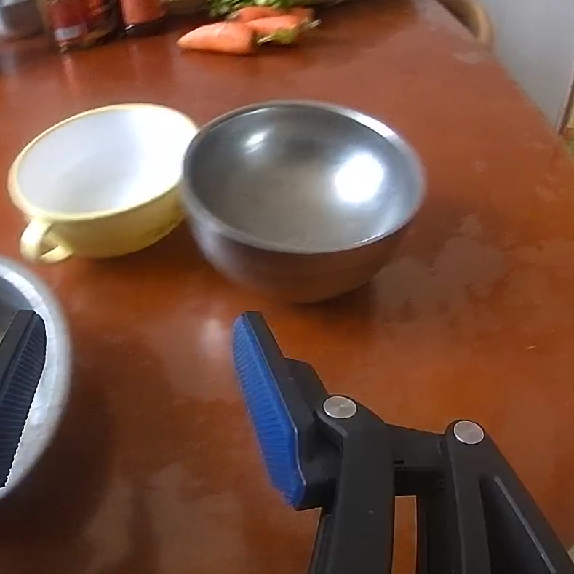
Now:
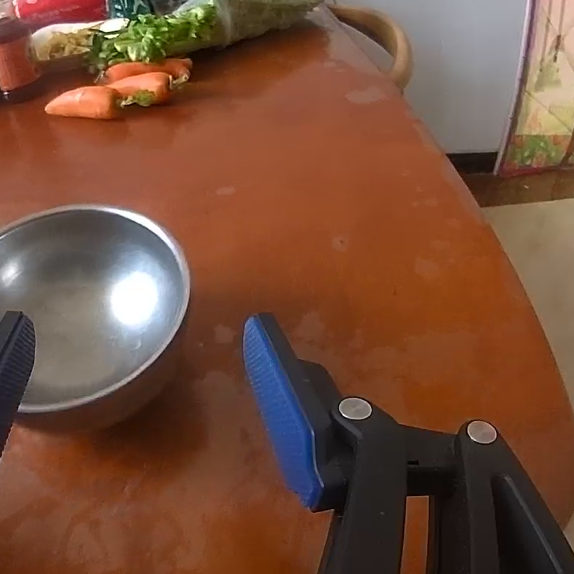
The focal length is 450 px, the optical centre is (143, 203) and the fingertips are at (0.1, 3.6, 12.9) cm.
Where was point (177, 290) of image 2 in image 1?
[406, 181]
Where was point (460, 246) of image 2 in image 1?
[567, 181]
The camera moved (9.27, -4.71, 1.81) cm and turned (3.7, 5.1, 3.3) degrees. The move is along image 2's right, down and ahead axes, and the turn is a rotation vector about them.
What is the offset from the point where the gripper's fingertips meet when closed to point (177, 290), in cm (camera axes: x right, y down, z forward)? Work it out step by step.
Same point in image 1: (406, 181)
Lens distortion: too large to triangulate
Depth by eye: about 18.6 cm
Right of the camera = (x - centre x) * depth / focal length = (177 - 143) * 18.6 / 450 = 1.4 cm
Down from the camera = (y - centre y) * depth / focal length = (290 - 203) * 18.6 / 450 = 3.6 cm
Offset = (right, down, depth) - fingertips = (1.4, 3.6, 18.6) - (0.1, 3.6, 12.9) = (1.3, 0.0, 5.7) cm
If I closed now, would that point be between the fingertips? no
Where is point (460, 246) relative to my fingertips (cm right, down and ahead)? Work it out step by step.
Same point in image 1: (567, 181)
Lens distortion: too large to triangulate
Depth by eye: about 24.2 cm
Right of the camera: about 21.0 cm
Down from the camera: about 2.8 cm
Offset = (right, down, depth) - fingertips = (21.0, 2.8, 24.2) - (0.1, 3.6, 12.9) = (20.9, -0.8, 11.3) cm
If I closed now, would that point be between the fingertips? no
